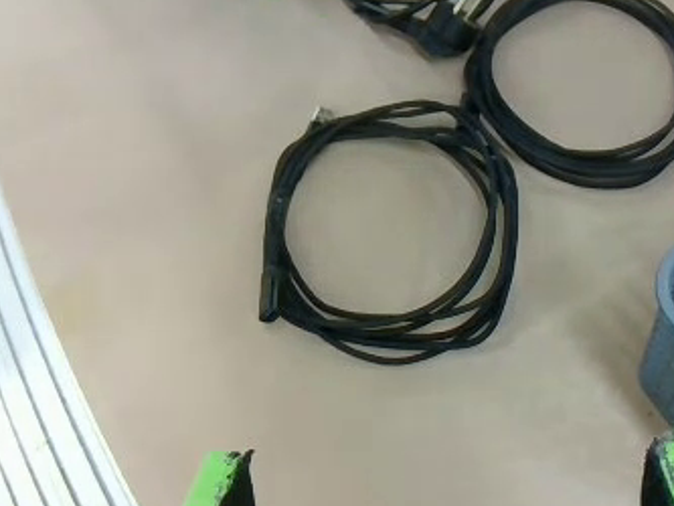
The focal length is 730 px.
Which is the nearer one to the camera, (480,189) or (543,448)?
(543,448)

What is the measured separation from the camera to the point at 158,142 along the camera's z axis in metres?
0.53

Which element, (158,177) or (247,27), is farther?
(247,27)

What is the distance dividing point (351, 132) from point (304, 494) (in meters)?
0.23

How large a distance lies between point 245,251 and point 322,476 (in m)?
0.15

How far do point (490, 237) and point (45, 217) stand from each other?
0.33 meters

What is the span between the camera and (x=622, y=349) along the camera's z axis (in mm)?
394

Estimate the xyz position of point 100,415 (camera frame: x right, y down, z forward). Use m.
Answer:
(-0.154, 0.103, 0.450)

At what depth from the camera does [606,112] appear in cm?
45.9

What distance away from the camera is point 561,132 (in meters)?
0.46

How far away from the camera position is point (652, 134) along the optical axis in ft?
1.46

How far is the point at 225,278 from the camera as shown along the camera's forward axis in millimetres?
470

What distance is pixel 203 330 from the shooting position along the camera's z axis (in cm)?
45.8

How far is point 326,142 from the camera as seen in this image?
1.586 ft

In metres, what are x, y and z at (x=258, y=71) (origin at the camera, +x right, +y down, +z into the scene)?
(-0.061, -0.135, 0.537)

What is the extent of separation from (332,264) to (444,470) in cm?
14.5

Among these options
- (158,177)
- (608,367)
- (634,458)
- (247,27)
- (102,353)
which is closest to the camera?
(634,458)

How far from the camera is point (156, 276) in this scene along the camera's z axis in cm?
48.3

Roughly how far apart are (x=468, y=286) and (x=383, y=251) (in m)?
0.06

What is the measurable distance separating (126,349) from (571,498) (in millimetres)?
290

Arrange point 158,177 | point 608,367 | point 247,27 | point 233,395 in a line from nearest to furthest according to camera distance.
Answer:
point 608,367, point 233,395, point 158,177, point 247,27

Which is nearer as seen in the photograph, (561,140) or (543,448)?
(543,448)

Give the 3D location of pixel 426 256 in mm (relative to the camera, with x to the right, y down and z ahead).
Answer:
(54, 2, 445)
